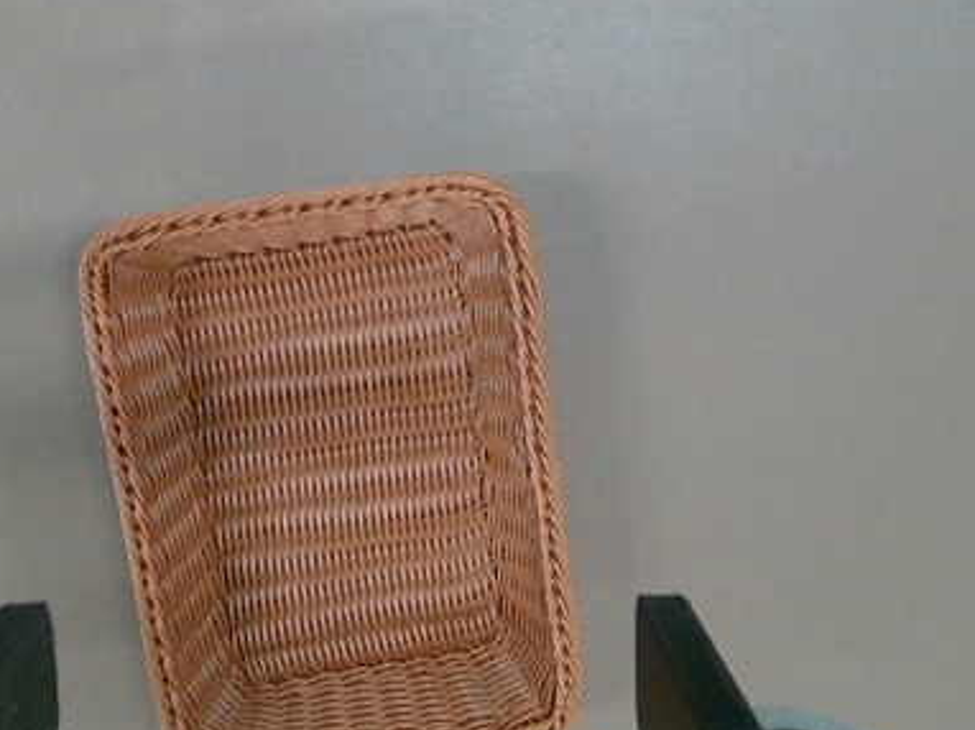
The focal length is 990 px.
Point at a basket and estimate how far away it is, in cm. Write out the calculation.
Pixel: (317, 361)
Edge pixels: (120, 513), (553, 454)
Apparent size = √((553 − 120)² + (513 − 454)²) = 437 px
Actual size ≈ 24.0 cm
Distance from the camera = focal length × actual size / apparent size = 990 × 24.0 / 437 = 54.4 cm
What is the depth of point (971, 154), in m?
0.582
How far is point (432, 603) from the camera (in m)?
0.608
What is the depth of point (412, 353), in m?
0.591
